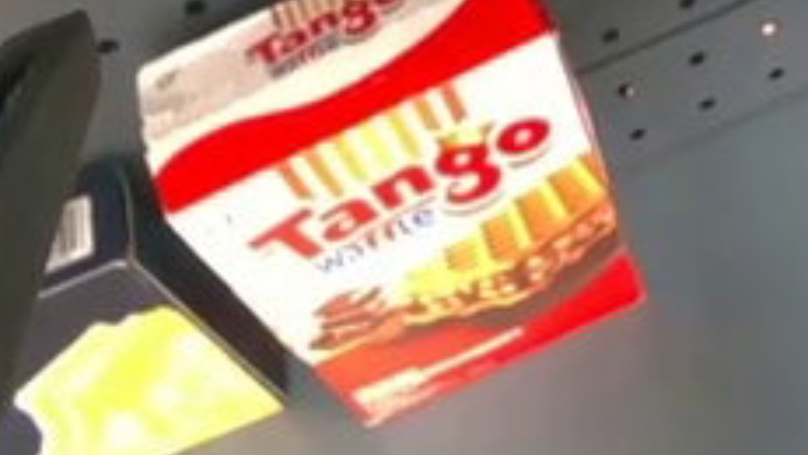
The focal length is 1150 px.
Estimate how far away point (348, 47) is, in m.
0.27
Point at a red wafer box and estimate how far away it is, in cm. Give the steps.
Pixel: (376, 166)
Opposite edges: (215, 267), (579, 94)
Size in pixels = sqrt((579 - 215)^2 + (267 - 94)^2) = 403 px
Real size ≈ 9.8 cm
Distance = focal length * real size / size in pixels = 1150 * 9.8 / 403 = 28.0 cm
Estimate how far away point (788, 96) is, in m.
0.39
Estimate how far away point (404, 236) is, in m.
0.30
